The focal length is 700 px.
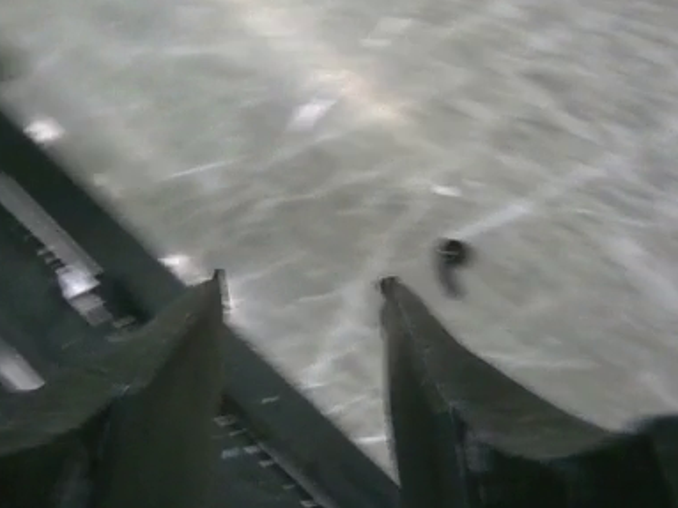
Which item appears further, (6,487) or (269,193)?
(269,193)

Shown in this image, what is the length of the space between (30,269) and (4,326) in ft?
0.117

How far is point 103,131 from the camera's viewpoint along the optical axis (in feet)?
1.315

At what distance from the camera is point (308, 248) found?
15.29 inches

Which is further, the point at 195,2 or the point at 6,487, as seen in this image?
the point at 195,2

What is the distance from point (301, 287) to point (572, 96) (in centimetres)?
18.2

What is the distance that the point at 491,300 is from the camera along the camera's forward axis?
0.379 metres

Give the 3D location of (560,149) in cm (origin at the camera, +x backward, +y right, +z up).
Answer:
(-37.8, 12.0, 5.7)

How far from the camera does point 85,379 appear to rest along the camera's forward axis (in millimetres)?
90

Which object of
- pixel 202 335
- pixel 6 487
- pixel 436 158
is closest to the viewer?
pixel 6 487

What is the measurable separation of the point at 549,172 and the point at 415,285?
3.76 inches

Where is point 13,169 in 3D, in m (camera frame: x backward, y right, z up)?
(-0.405, -0.193, 0.050)

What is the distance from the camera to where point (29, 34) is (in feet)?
1.333

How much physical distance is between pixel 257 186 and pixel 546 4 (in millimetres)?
191

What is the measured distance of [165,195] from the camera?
0.396 m

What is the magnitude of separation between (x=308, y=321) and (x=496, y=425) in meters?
0.313

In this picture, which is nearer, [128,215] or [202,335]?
[202,335]

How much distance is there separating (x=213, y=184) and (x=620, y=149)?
8.86 inches

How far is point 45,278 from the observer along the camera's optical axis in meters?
0.399

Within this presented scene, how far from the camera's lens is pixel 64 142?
403 millimetres

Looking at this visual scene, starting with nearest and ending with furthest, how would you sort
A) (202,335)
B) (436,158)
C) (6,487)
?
(6,487)
(202,335)
(436,158)

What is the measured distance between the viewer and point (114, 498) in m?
0.072

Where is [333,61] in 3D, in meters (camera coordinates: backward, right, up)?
(-0.390, -0.003, 0.110)
